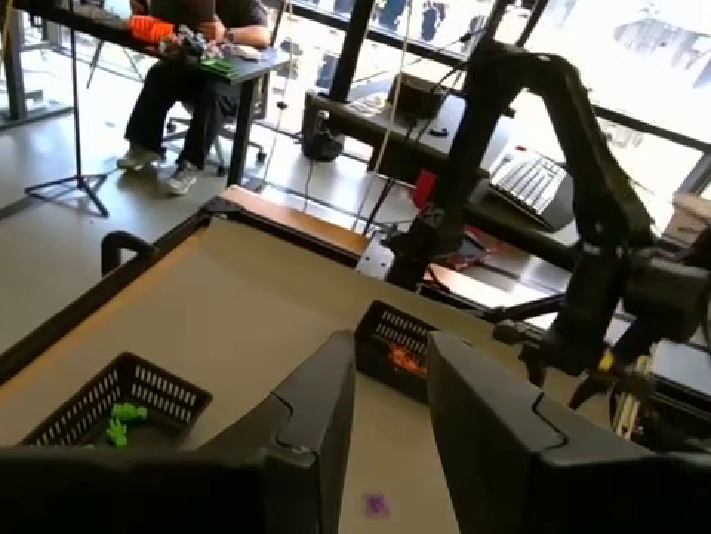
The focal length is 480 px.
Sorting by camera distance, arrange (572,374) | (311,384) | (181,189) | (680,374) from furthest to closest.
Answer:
1. (181,189)
2. (680,374)
3. (572,374)
4. (311,384)

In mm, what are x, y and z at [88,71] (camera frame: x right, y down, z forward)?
(-1904, -1385, 3309)

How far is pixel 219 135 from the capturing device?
8.958ft

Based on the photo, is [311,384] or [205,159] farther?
[205,159]

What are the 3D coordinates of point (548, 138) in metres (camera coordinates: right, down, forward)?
(1.178, -0.783, 2.987)

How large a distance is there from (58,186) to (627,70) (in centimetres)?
323.5

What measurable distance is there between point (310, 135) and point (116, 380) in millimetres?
2873

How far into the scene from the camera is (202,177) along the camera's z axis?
8.836ft

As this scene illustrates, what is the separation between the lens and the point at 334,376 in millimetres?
80

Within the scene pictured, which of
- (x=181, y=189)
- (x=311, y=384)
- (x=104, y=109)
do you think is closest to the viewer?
(x=311, y=384)

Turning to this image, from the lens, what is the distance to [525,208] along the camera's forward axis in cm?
108.1

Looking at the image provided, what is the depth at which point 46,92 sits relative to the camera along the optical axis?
286.3 centimetres

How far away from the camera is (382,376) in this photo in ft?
2.089

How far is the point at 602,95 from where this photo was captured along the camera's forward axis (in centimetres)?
304.6

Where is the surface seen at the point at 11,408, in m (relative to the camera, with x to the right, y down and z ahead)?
(-0.344, 0.141, 0.457)

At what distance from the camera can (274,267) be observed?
77.0cm

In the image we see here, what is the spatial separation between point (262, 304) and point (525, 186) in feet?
2.433

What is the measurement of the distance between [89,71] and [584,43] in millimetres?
3278

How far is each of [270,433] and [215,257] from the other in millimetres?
726

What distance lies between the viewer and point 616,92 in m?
3.010

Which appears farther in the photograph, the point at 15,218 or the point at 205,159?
the point at 205,159

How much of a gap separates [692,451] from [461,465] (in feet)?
2.885
